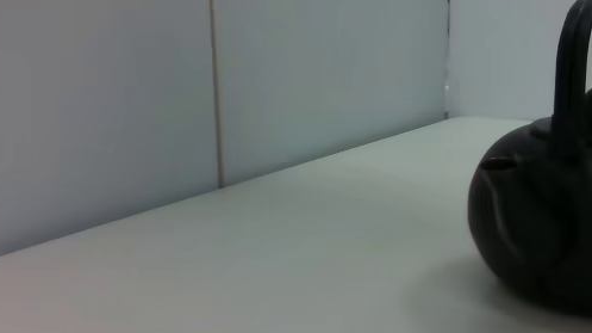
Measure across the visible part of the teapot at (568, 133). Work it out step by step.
Actual span ≈ 15.0 cm
Edge pixels: (568, 11), (568, 314)
Apparent span = 314 − 11 = 303 px
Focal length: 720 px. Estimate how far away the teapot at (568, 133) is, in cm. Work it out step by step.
Depth = focal length × actual span ÷ apparent span = 720 × 15.0 ÷ 303 = 35.6 cm
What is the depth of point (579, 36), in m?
0.35
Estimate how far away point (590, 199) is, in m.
0.33
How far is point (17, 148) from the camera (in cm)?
49.2
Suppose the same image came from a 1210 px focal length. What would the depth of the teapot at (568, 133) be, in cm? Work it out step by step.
Depth = focal length × actual span ÷ apparent span = 1210 × 15.0 ÷ 303 = 59.9 cm
